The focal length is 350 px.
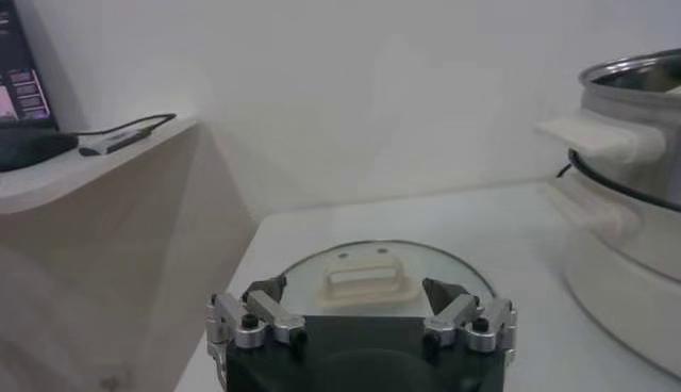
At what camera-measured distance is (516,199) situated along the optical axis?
56.3 centimetres

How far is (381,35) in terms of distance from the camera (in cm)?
52.7

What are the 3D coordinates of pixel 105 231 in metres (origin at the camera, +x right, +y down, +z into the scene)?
(-0.463, 0.067, 0.680)

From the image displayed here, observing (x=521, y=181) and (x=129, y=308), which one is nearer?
(x=521, y=181)

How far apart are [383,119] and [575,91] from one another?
1.002ft

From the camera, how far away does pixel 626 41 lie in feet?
1.699

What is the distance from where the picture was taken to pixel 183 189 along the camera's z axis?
64.4cm

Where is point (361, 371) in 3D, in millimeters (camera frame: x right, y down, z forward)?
(7, 63, 127)

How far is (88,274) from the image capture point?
720 mm

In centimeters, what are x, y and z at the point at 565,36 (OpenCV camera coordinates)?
(33.4, -24.0, 51.8)

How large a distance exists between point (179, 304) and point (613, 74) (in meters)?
0.819

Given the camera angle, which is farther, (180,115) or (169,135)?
(180,115)

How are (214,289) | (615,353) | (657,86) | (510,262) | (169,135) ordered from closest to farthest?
(615,353)
(657,86)
(510,262)
(169,135)
(214,289)

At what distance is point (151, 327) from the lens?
0.780 metres

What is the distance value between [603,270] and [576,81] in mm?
373

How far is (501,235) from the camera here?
0.481 metres

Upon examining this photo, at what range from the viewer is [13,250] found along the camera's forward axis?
699 mm

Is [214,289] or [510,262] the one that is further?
[214,289]

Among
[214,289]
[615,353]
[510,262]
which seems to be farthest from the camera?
[214,289]

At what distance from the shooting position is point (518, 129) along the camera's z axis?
1.900 ft

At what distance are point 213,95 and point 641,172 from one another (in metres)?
0.556

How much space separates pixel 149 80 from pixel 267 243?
1.074ft

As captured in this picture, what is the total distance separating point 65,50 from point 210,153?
26.6 cm
